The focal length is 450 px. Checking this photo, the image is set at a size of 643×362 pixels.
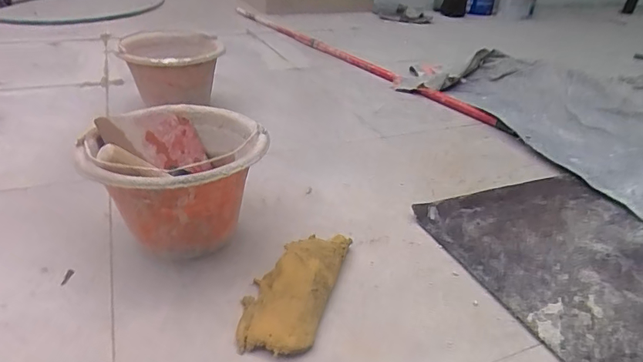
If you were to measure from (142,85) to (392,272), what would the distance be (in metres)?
0.700

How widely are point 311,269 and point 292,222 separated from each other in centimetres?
15.1

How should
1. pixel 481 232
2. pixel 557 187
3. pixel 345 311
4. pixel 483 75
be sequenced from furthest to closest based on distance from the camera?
pixel 483 75 → pixel 557 187 → pixel 481 232 → pixel 345 311

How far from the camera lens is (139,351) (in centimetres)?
49.9

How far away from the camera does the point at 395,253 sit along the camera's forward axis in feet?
2.224

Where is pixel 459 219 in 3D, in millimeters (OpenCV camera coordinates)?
(229, 64, 748)

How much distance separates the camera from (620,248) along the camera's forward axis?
2.297ft

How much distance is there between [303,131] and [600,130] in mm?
750

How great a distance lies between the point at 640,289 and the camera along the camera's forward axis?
2.026 ft

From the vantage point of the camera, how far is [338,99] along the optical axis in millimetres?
1225

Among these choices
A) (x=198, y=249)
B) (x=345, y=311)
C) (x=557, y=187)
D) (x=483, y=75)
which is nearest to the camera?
(x=345, y=311)

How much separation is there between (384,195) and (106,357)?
504 millimetres

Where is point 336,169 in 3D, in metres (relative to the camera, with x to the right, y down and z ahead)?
(0.030, -0.022, 0.896)

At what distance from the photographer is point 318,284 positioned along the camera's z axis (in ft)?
1.887

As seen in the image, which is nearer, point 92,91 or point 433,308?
point 433,308

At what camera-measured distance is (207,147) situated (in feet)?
2.344

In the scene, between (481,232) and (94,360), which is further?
(481,232)

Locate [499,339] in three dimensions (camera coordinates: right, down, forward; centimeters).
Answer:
(21.6, 19.2, 54.4)

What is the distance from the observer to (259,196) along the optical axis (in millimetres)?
803

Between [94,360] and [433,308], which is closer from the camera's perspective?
[94,360]

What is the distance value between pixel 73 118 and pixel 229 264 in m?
0.677

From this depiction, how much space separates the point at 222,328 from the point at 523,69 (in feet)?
4.525

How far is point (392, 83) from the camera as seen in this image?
1.373m
